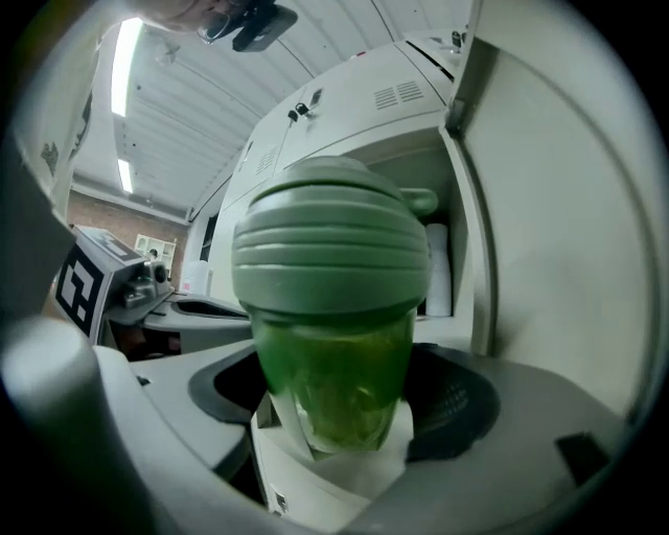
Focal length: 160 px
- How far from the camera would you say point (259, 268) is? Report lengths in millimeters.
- 45 millimeters.
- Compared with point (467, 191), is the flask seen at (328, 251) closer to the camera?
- Yes.
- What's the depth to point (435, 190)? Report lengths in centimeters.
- 24.6 centimeters.
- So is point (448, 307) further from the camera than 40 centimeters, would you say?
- No.
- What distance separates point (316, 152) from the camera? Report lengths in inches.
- 7.9 inches.
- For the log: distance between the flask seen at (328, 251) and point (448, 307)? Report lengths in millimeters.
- 332 millimeters.
